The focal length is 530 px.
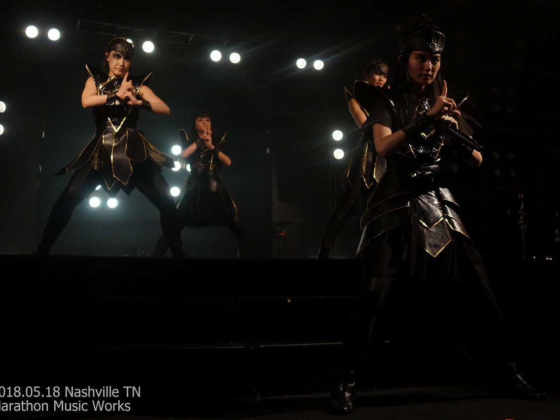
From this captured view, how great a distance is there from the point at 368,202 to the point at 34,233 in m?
7.14

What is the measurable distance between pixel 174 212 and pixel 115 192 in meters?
0.51

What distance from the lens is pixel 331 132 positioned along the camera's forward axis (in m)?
10.0

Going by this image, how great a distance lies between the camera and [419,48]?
114 inches

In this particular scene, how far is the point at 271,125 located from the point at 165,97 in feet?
6.64

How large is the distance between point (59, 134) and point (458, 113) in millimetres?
7985

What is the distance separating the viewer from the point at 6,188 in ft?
27.5

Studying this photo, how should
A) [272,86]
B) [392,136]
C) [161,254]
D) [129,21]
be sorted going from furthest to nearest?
1. [272,86]
2. [129,21]
3. [161,254]
4. [392,136]

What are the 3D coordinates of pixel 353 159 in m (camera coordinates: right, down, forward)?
(0.74, -0.51, 5.28)

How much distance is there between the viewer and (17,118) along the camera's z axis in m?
8.65

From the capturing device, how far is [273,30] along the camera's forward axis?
9009 mm

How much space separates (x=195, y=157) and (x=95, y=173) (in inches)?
100

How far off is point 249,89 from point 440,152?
290 inches

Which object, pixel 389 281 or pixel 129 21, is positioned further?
pixel 129 21

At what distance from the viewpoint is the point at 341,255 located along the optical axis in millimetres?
9866

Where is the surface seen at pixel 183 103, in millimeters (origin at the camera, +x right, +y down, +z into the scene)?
(-1806, -1981, 9834)

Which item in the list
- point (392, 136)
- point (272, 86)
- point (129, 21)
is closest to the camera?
point (392, 136)

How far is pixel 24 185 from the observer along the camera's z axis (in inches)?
336

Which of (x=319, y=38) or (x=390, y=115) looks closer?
(x=390, y=115)

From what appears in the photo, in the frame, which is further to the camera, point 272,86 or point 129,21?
point 272,86

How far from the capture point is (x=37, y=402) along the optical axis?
109 inches

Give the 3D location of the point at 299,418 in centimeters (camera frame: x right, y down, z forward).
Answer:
(10, 105, 264)

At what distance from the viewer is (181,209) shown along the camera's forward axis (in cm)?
629
